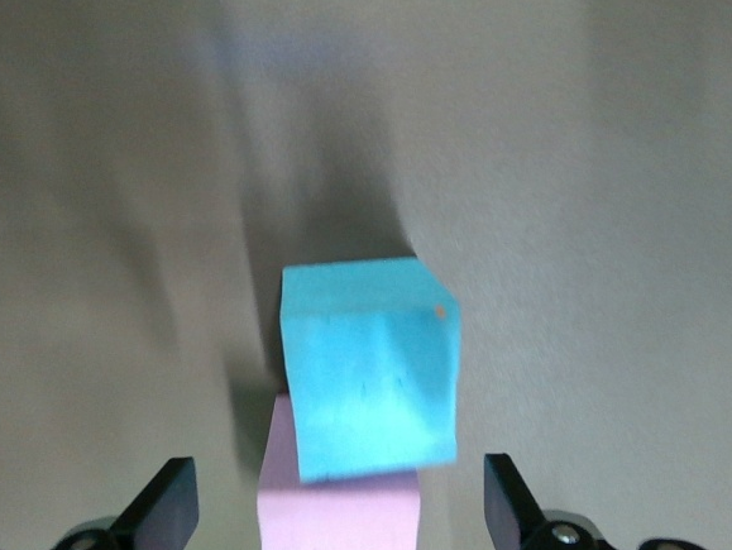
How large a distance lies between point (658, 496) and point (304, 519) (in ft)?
0.658

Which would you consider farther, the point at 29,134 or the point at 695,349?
the point at 695,349

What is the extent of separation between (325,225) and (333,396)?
78mm

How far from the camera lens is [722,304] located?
8.96 inches

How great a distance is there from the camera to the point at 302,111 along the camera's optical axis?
0.652ft

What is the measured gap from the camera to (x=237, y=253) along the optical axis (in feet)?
0.701

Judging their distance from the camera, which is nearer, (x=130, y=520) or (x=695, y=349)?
(x=130, y=520)

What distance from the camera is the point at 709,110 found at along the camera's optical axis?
0.667 feet

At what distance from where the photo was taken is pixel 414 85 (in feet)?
0.647

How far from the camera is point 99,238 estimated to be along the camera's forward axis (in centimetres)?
21.0

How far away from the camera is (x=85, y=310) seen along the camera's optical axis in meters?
0.218

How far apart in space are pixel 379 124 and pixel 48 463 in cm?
22.7

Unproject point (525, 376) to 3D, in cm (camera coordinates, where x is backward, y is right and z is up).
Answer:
(-23.5, 7.7, -4.9)

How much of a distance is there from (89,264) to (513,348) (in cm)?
19.5

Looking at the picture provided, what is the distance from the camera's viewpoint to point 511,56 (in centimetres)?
19.5

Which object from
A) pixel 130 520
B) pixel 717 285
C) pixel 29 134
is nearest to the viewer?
pixel 130 520

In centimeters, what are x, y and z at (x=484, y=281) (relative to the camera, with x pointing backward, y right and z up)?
(-22.1, 5.4, -0.3)

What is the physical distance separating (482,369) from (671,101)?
142 mm

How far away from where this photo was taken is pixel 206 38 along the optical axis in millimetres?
191

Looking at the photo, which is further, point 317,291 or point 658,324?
point 658,324

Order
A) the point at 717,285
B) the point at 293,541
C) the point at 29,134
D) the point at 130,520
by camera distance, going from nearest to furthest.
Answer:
the point at 130,520, the point at 293,541, the point at 29,134, the point at 717,285

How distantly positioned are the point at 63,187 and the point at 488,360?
0.660 feet

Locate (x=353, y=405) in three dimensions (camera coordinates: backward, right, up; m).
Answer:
(-0.166, -0.004, -0.044)
